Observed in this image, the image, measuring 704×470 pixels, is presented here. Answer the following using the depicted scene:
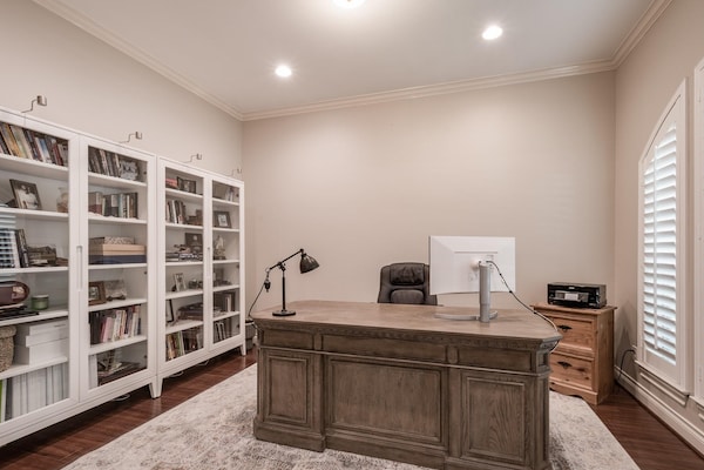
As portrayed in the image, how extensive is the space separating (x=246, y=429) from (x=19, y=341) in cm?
149

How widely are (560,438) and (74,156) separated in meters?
3.66

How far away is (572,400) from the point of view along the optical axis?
2806mm

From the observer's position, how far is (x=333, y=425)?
2.14 meters

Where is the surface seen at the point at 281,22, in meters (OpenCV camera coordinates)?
(-0.55, -1.65, 2.84)

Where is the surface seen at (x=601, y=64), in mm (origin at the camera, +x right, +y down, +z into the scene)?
(2332, -1594, 3364)

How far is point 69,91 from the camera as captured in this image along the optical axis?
9.21 feet

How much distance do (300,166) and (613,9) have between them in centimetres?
323

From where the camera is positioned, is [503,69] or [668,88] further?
[503,69]

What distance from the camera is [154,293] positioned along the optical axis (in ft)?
9.95

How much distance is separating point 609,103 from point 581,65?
453 millimetres

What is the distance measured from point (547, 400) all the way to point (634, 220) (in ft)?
6.78

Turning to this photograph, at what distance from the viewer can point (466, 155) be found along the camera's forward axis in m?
3.82

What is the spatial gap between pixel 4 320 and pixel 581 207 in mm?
4490

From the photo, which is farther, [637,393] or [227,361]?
[227,361]

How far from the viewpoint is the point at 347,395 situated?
211cm

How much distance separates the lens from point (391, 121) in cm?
410

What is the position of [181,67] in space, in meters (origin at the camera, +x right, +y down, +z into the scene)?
(-1.66, -1.63, 3.56)

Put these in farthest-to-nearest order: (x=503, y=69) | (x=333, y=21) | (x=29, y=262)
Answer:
(x=503, y=69) → (x=333, y=21) → (x=29, y=262)

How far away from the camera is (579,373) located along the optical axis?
2860 mm

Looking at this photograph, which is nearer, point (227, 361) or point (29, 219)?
point (29, 219)

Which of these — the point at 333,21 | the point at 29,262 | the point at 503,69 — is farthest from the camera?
the point at 503,69

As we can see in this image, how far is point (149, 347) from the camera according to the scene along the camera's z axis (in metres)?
2.97
